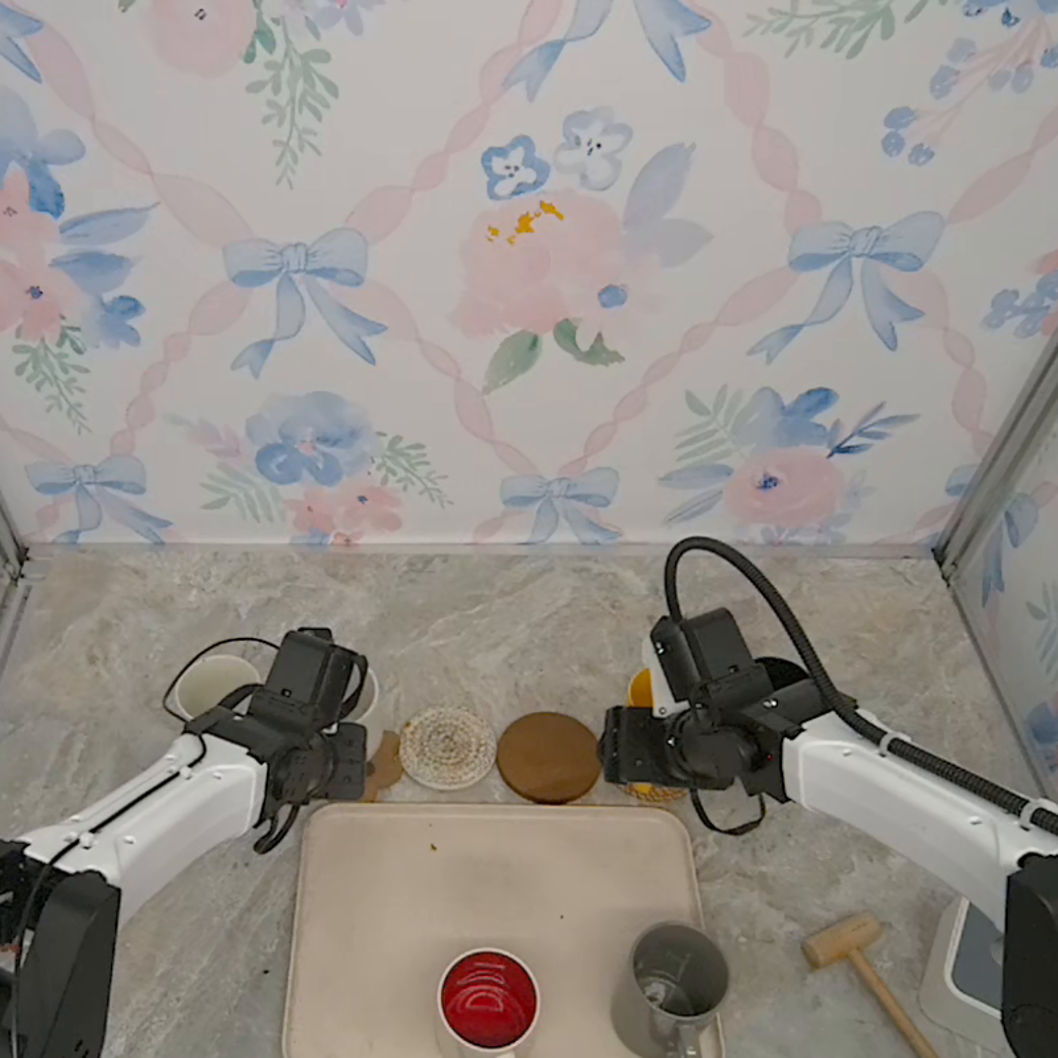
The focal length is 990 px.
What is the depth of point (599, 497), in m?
1.212
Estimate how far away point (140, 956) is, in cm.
90.4
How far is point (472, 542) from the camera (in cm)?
126.3
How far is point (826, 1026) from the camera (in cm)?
86.9
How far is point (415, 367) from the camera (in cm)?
106.9
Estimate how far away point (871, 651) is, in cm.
113.9
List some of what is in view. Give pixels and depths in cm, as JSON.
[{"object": "grey mug", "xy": [670, 979], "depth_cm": 87.4}, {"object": "multicolour woven rope coaster", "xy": [444, 750], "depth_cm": 103.7}, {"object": "beige serving tray", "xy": [571, 889], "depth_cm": 95.9}, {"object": "red interior white mug", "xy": [489, 997], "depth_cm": 86.3}, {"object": "wooden mallet", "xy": [848, 937], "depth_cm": 90.1}]
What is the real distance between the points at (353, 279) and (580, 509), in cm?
40.4
